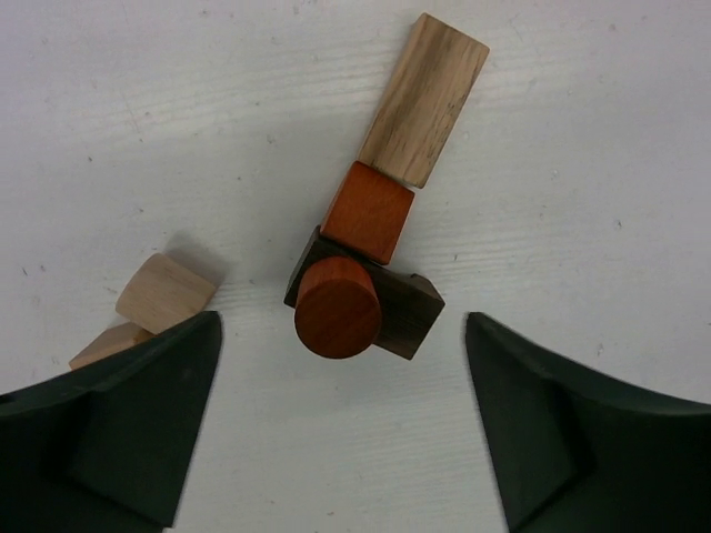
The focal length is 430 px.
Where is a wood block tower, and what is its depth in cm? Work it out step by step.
Position in the image: (337, 308)
Edges: (334, 358), (486, 47)
Apparent size = √((486 - 334)² + (358 - 47)²) = 346 px
True size ≈ 13.1 cm
Distance = focal length × true size / apparent size = 430 × 13.1 / 346 = 16.3 cm
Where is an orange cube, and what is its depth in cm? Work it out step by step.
Position in the image: (368, 212)
Edges: (337, 196), (401, 228)
Apparent size = √((401 - 337)² + (228 - 196)²) = 72 px
True size ≈ 2.9 cm
Distance = focal length × true size / apparent size = 430 × 2.9 / 72 = 17.3 cm
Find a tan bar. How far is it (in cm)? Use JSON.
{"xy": [423, 98], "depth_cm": 16.9}
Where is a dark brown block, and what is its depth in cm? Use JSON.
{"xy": [409, 314], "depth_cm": 17.9}
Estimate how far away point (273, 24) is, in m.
0.170
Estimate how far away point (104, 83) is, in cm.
17.2
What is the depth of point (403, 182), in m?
0.181
